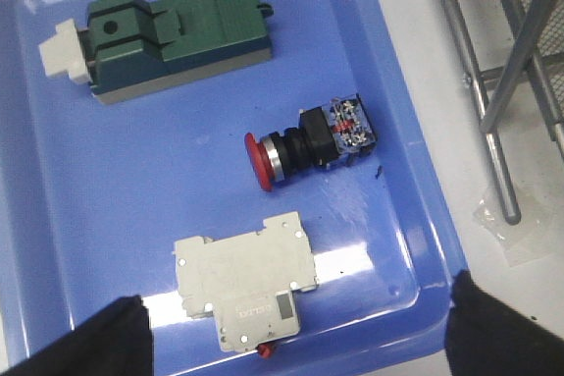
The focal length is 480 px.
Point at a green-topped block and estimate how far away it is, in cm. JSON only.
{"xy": [172, 44], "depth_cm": 30.4}
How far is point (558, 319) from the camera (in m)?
0.298
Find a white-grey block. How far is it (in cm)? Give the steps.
Position in the image: (244, 280)
Edges: (181, 304), (315, 270)
Size in pixels = √((315 − 181)² + (304 − 270)²) = 138 px
Actual size ≈ 7.7 cm
Depth = focal length × actual size / size in pixels = 480 × 7.7 / 138 = 26.8 cm
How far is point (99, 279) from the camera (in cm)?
30.8
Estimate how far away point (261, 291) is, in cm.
26.8
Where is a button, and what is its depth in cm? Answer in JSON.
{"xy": [308, 142], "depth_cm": 29.2}
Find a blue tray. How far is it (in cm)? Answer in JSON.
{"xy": [64, 226], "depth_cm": 31.5}
